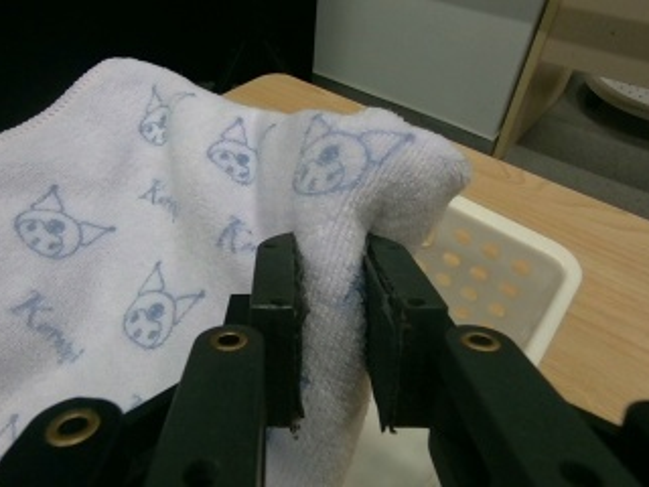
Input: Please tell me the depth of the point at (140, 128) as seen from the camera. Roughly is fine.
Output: 0.17 m
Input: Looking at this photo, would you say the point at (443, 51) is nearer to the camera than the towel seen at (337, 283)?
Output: No
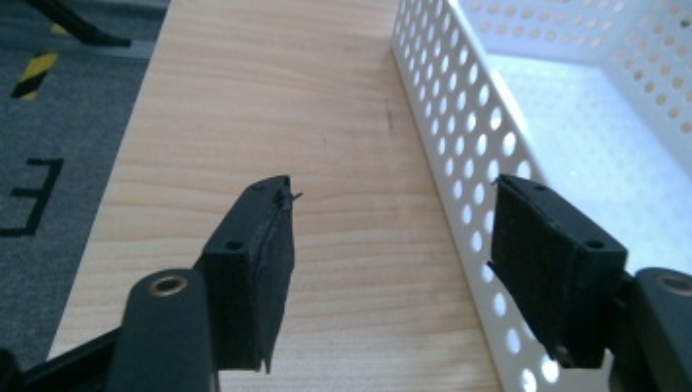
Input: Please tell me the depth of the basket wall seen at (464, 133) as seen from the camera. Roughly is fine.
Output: 0.20 m
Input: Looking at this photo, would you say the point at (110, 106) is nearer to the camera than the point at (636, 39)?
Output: No
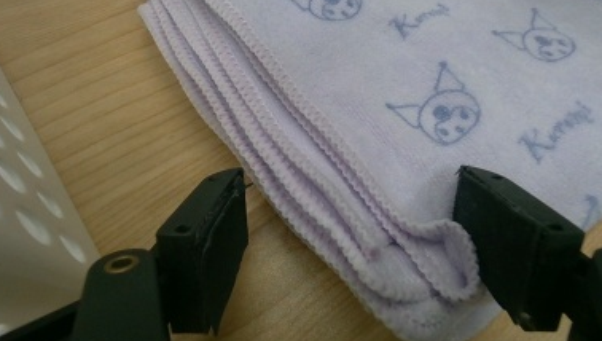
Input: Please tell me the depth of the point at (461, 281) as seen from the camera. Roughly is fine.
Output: 0.08 m
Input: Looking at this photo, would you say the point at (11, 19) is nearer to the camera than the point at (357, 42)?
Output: No
